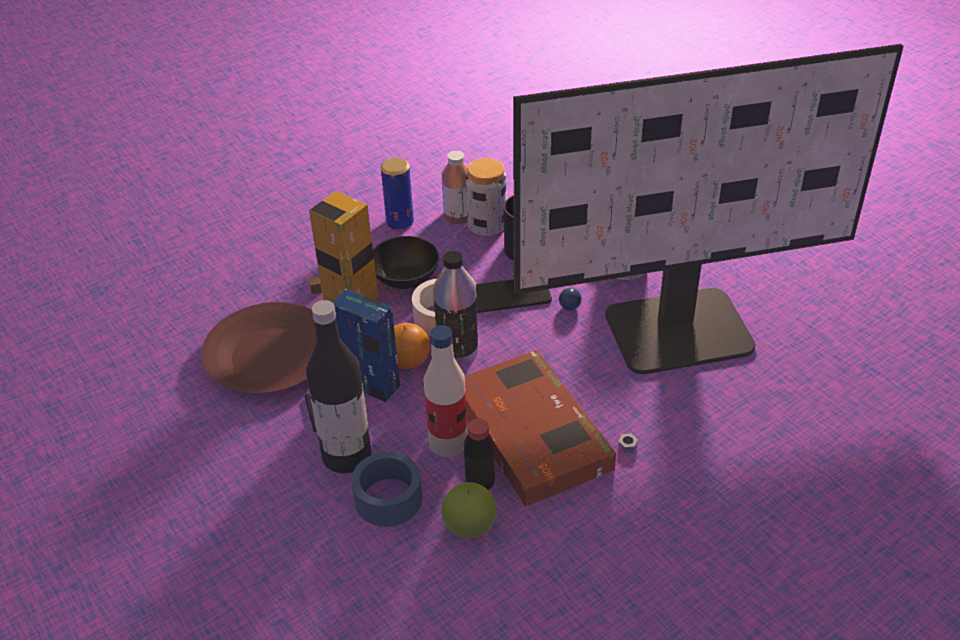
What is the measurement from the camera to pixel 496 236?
2.09m

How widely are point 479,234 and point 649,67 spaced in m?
0.72

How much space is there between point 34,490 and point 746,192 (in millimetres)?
1162

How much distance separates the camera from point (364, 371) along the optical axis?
5.769ft

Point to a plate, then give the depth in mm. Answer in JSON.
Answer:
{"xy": [261, 347], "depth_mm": 1876}

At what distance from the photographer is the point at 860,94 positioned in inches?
64.00

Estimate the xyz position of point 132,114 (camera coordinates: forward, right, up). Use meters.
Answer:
(2.431, -0.756, 0.447)

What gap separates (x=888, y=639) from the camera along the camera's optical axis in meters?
1.45

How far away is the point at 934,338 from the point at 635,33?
112.4 centimetres

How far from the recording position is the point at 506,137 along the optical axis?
2.33m

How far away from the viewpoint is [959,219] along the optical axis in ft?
6.86

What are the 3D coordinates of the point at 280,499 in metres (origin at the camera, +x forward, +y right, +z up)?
(1.643, -0.293, -0.264)

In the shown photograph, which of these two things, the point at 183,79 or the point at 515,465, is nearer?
the point at 515,465

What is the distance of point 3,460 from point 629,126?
1.07 metres

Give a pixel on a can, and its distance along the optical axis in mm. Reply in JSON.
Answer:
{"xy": [397, 193], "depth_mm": 2045}

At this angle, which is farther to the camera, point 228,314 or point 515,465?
point 228,314

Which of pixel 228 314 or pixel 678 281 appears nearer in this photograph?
pixel 678 281

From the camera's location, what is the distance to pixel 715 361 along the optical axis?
5.992ft

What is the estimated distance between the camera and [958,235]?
2.06 metres
